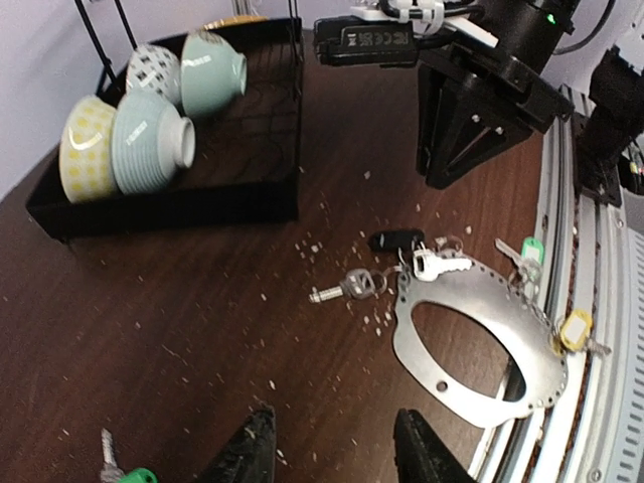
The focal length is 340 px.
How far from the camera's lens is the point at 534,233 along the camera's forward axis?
0.296 m

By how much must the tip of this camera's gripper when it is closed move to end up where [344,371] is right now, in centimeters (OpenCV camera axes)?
(0.8, 3.5, 14.1)

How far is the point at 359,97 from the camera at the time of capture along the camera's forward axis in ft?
1.405

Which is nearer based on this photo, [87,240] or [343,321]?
[343,321]

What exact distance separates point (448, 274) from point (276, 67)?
0.394 metres

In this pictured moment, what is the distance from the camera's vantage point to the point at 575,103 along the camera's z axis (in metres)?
0.445

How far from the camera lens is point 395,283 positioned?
272mm

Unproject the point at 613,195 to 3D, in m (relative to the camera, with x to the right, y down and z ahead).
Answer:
(0.345, -0.068, 0.313)

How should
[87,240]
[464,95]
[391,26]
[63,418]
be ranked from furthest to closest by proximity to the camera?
1. [87,240]
2. [63,418]
3. [464,95]
4. [391,26]

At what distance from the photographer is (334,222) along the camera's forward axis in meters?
0.308

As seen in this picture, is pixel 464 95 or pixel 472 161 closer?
pixel 464 95

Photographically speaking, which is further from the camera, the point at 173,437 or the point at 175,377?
the point at 175,377

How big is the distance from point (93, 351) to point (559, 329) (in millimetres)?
405

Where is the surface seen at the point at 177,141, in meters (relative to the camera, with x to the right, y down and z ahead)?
(-0.142, -0.101, 0.280)

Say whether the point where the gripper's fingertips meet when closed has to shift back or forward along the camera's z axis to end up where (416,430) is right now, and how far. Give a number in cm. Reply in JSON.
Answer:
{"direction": "back", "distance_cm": 1.7}

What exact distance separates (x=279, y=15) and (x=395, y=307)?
0.738m

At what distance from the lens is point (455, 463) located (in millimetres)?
61

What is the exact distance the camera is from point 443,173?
0.213 m

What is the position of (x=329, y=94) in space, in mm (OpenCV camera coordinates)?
(-3, -217, 434)

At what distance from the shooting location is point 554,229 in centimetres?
30.0

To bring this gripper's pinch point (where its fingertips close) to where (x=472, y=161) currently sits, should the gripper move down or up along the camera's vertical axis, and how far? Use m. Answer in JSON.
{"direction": "up", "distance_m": 0.112}

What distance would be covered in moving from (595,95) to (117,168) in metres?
0.519

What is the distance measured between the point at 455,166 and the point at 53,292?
39.6cm

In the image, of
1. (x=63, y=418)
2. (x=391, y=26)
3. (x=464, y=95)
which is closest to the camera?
(x=391, y=26)

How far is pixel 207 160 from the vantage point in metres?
0.349

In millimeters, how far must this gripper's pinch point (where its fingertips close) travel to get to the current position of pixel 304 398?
142

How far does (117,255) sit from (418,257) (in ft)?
0.956
